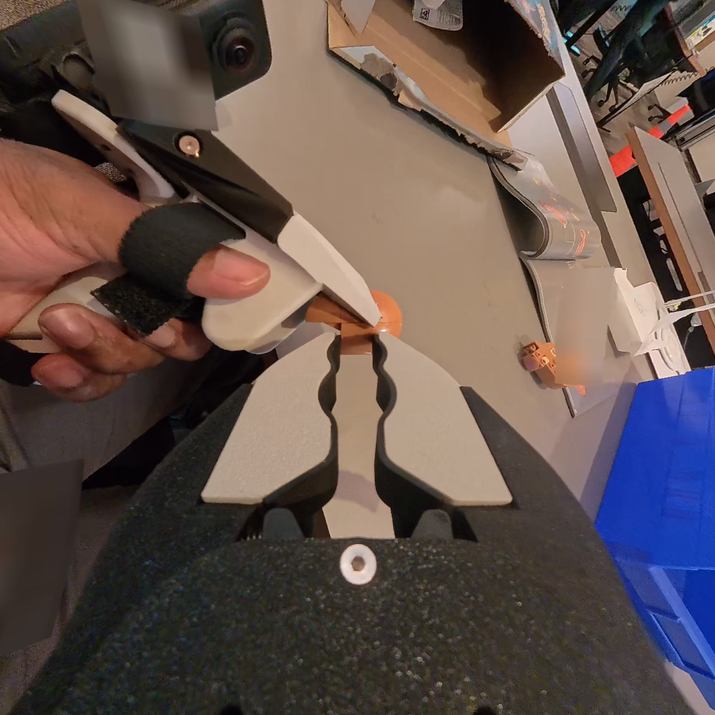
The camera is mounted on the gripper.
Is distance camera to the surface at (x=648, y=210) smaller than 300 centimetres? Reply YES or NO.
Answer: YES
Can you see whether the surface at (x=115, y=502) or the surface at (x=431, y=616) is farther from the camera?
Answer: The surface at (x=115, y=502)
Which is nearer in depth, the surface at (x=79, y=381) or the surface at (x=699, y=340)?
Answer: The surface at (x=79, y=381)
